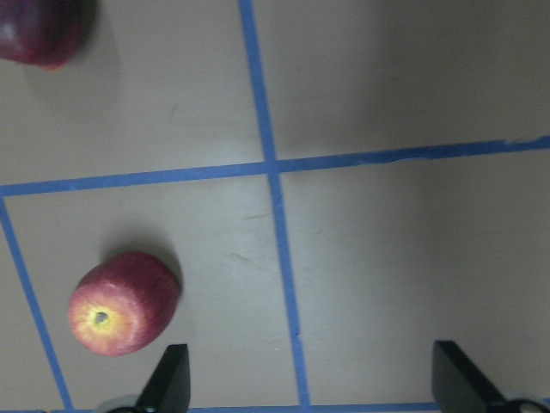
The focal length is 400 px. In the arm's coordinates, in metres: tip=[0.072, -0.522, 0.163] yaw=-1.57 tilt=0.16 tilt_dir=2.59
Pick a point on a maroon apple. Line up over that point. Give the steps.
Maroon apple: pixel (43, 31)
Going straight down, the gripper lands at: (311, 226)
Error right in the picture ≈ -0.164 m
Error up in the picture ≈ 0.144 m
Picture right, in the arm's axes = (cos(yaw), sin(yaw)) = (cos(-1.57), sin(-1.57)) = (0.001, -1.000)
Picture up, in the arm's axes = (-sin(yaw), cos(yaw)) = (1.000, 0.001)
Move = error right × picture right + error up × picture up = -0.164 × (0.001, -1.000) + 0.144 × (1.000, 0.001) = (0.144, 0.164) m
Goal = tip + move = (0.072, -0.522) + (0.144, 0.164) = (0.216, -0.358) m
Distance to move = √(0.144² + 0.164²) = 0.218 m
Lined up before moving (within 0.02 m)? 0.218 ≥ 0.02, so no
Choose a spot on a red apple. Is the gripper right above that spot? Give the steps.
Red apple: pixel (123, 302)
Going straight down, the gripper lands at: (311, 226)
Error right in the picture ≈ -0.138 m
Error up in the picture ≈ -0.042 m
Picture right, in the arm's axes = (cos(yaw), sin(yaw)) = (cos(-1.57), sin(-1.57)) = (0.001, -1.000)
Picture up, in the arm's axes = (-sin(yaw), cos(yaw)) = (1.000, 0.001)
Move = error right × picture right + error up × picture up = -0.138 × (0.001, -1.000) + (-0.042) × (1.000, 0.001) = (-0.042, 0.138) m
Goal = tip + move = (0.072, -0.522) + (-0.042, 0.138) = (0.030, -0.384) m
Distance to move = √((-0.042)² + 0.138²) = 0.144 m
Lined up (within 0.02 m)? 0.144 ≥ 0.02, so no
